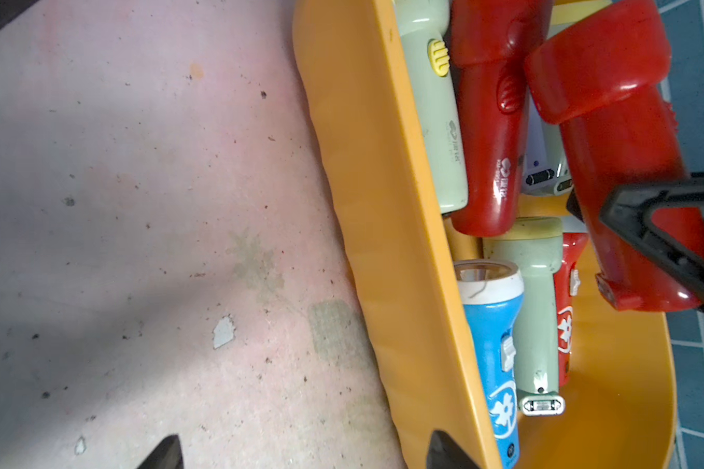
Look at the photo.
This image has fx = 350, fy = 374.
To line up with the red flashlight near x=501, y=11, the gripper must shift right.
Looking down the gripper's axis, the fingertips are behind the red flashlight near x=501, y=11 by 13.7 cm.
